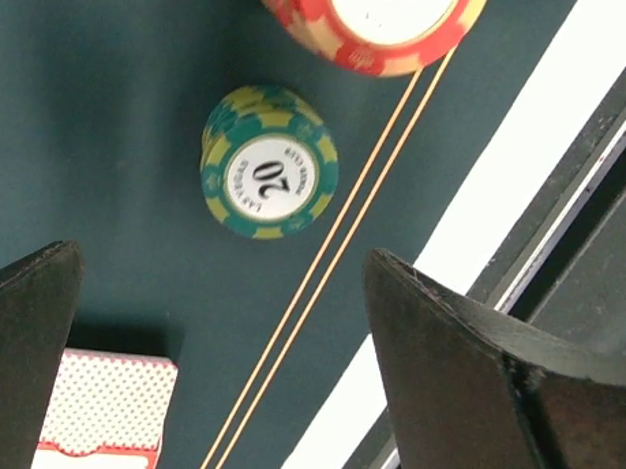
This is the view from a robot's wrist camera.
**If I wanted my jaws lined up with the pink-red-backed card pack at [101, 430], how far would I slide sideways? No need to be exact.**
5 cm to the left

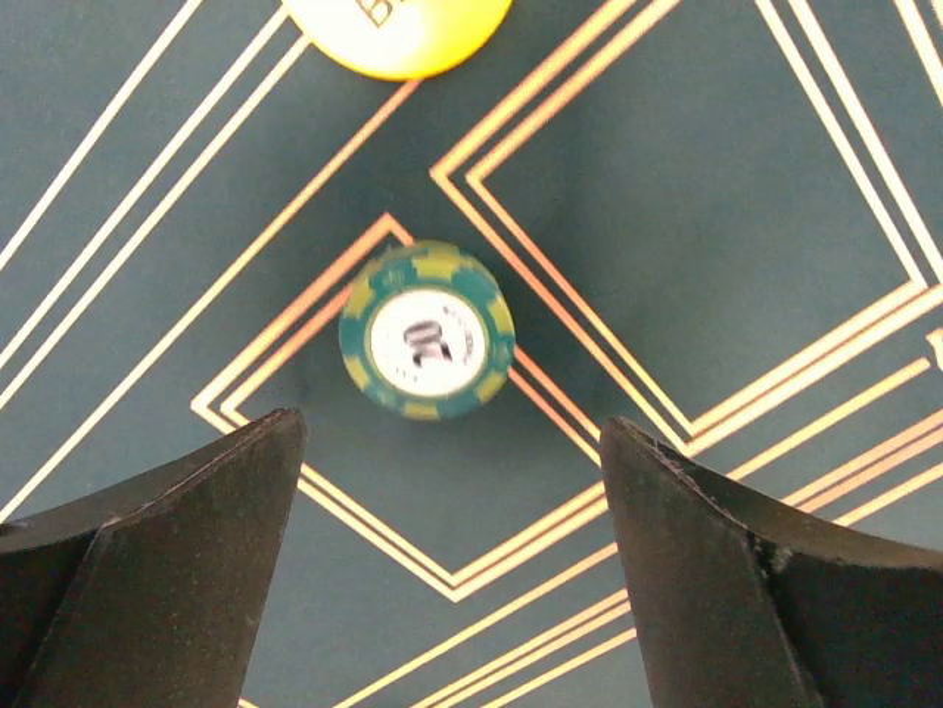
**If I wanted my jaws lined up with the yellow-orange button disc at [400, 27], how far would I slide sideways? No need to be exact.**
1 cm to the left

